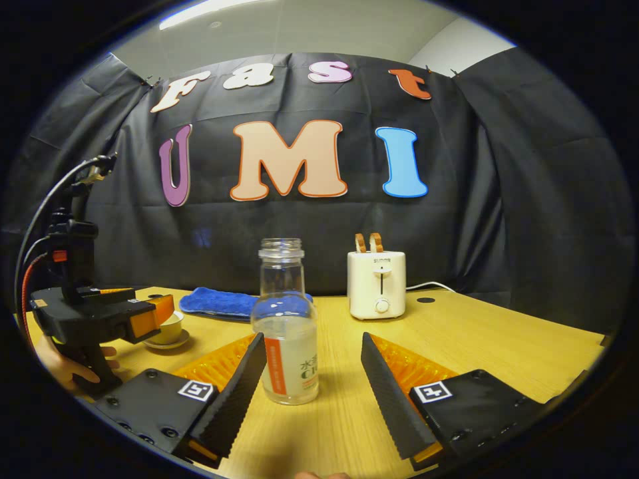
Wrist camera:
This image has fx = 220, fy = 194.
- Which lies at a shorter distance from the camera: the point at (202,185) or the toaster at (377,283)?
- The toaster at (377,283)
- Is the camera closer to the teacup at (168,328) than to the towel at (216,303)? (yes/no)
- Yes
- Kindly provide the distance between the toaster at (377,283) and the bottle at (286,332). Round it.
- 0.31 m
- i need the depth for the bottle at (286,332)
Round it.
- 0.16 m
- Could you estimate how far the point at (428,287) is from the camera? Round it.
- 0.67 m
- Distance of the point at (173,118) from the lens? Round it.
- 0.63 m
